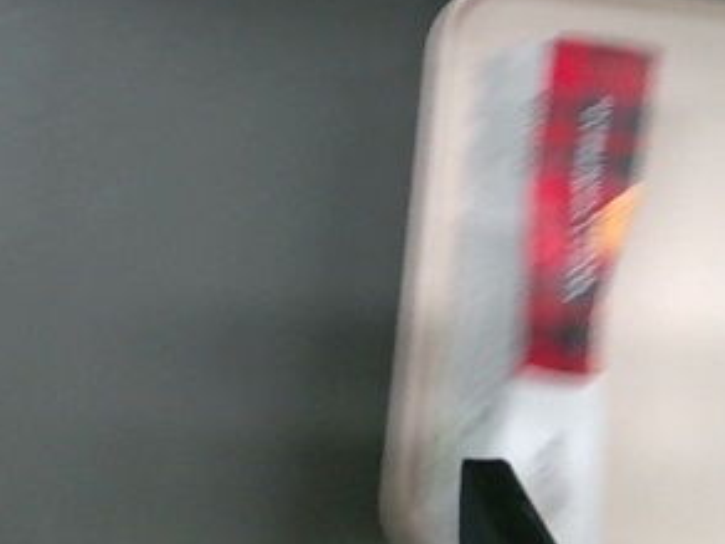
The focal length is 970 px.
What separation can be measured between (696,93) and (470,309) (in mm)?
146

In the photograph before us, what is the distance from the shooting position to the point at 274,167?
0.43 metres

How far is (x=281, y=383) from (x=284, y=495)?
0.05 m

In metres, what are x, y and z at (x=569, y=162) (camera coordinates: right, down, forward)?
(0.073, -0.040, 0.352)

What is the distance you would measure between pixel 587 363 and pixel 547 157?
75mm

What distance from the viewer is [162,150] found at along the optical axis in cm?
42.1

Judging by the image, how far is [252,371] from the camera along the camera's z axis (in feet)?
1.45

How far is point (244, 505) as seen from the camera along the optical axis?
449 mm

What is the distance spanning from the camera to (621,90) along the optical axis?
1.156 ft

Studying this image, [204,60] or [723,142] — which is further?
[723,142]

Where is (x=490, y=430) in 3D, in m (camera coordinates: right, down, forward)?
(0.048, 0.060, 0.388)

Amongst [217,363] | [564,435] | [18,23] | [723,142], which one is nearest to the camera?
[564,435]

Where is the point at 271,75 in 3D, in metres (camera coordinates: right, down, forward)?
(-0.041, -0.088, 0.426)

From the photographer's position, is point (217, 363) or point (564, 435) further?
point (217, 363)

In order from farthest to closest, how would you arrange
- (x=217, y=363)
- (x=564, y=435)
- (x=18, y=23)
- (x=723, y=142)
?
(x=723, y=142) → (x=217, y=363) → (x=18, y=23) → (x=564, y=435)

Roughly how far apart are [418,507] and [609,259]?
0.17 meters

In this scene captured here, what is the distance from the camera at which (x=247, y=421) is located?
0.44m

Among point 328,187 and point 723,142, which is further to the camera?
point 723,142

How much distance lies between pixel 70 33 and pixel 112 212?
0.268ft

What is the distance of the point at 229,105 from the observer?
1.390ft

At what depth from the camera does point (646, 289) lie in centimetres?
47.1

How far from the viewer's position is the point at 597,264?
35.8 cm

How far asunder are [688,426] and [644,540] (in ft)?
0.19
